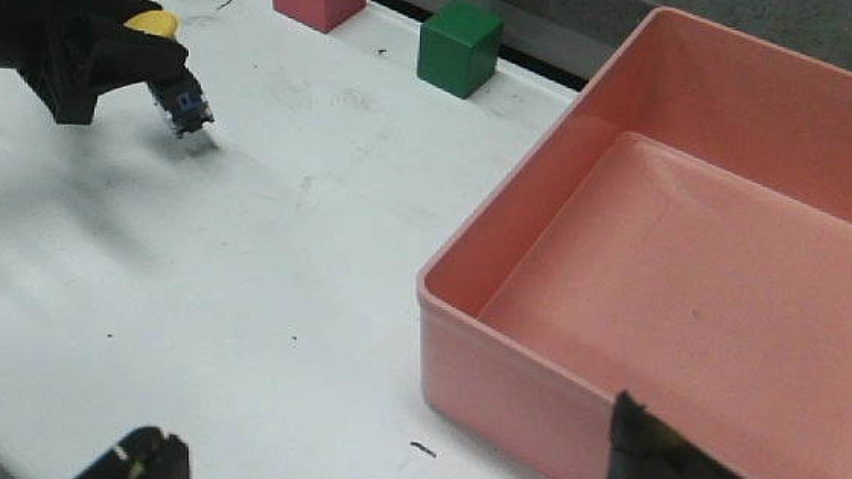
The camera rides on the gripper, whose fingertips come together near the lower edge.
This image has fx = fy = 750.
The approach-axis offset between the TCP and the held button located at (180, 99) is 407 mm.
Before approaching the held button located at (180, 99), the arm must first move 138 mm to the left and 3 mm up.
